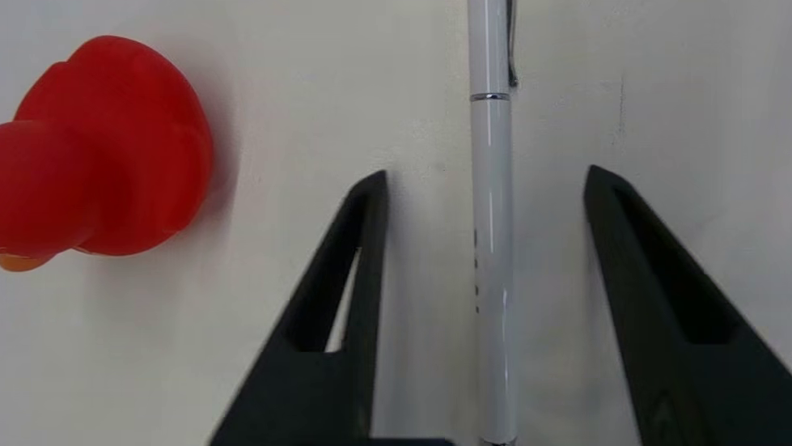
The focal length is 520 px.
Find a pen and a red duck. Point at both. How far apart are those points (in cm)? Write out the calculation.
Pen: at (492, 235), depth ~ 12.8 cm
Red duck: at (82, 155), depth ~ 10.6 cm
Gap across the image ~ 8.7 cm
Depth gap = 12.8 - 10.6 = 2.2 cm
Straight-line distance = sqrt(gap across the image**2 + depth gap**2) = sqrt(8.7**2 + 2.2**2) = 9.0 cm
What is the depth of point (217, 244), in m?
0.14
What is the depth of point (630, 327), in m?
0.10
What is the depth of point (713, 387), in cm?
7.8
